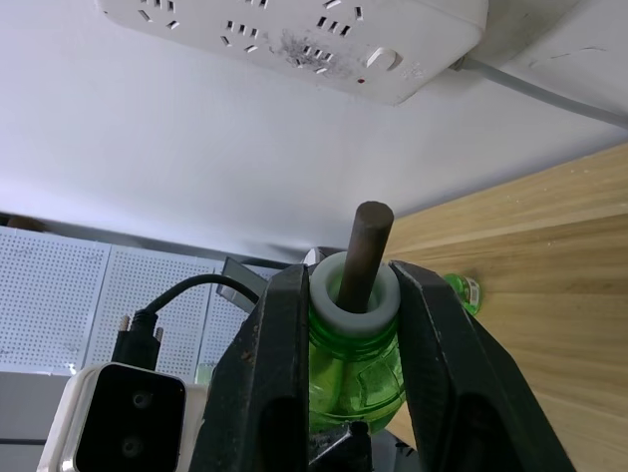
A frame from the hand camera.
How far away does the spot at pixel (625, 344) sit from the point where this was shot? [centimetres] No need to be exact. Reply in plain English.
Measured from the camera, the spot at pixel (625, 344) is 24 centimetres away.

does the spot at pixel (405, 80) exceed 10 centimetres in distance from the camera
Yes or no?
yes

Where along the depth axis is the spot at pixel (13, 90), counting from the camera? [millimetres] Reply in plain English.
From where the picture was taken, the spot at pixel (13, 90) is about 377 millimetres away.

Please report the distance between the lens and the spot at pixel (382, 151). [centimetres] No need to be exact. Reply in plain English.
In camera coordinates, the spot at pixel (382, 151) has a depth of 41 centimetres.

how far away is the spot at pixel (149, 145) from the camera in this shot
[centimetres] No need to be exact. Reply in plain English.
From the lens, the spot at pixel (149, 145) is about 48 centimetres away.

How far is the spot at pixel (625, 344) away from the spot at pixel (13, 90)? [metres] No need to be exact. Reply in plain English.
The direct distance between the spot at pixel (625, 344) and the spot at pixel (13, 90) works out to 0.55 metres.

